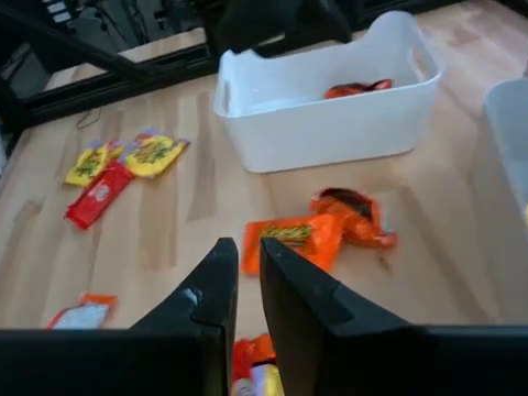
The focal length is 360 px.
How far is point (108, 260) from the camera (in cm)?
35.7
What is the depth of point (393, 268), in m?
0.27
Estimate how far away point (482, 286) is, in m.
0.25
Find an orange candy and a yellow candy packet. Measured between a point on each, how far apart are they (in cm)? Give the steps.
Orange candy: pixel (309, 232), depth ≈ 28.7 cm
Yellow candy packet: pixel (92, 161), depth ≈ 44.8 cm
Difference across the image ≈ 24.2 cm
Depth difference = 44.8 − 28.7 = 16.1 cm
Straight-line distance = √(difference across the image² + depth difference²) = √(24.2² + 16.1²) = 29.1 cm
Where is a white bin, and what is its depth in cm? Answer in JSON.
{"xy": [295, 130], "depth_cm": 32.6}
